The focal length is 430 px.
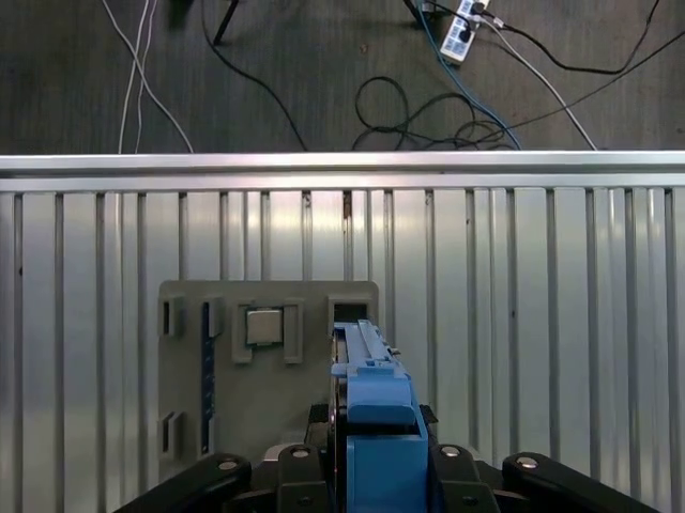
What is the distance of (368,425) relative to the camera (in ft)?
0.38

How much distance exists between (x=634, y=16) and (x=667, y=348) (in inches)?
53.28

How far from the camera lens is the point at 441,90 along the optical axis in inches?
50.21

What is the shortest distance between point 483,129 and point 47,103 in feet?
4.32

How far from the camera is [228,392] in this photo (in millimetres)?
398

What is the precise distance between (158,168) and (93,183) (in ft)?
0.21

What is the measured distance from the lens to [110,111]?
1265 millimetres

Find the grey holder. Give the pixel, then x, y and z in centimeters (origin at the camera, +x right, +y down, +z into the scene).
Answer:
(269, 429), at (-6.6, 15.8, 39.7)

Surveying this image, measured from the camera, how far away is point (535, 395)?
1.347 ft

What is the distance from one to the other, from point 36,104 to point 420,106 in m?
1.15

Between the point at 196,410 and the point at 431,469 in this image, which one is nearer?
the point at 431,469

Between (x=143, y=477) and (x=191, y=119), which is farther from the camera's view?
(x=191, y=119)

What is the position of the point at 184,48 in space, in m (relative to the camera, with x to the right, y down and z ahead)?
(-0.468, -0.642, 1.269)

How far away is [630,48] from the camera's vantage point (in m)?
1.30

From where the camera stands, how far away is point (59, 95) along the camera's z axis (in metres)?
1.27

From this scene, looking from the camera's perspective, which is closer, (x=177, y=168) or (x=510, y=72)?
(x=177, y=168)

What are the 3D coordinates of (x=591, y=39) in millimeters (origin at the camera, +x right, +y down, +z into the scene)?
(775, -686, 1294)

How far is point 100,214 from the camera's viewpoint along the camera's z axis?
413mm
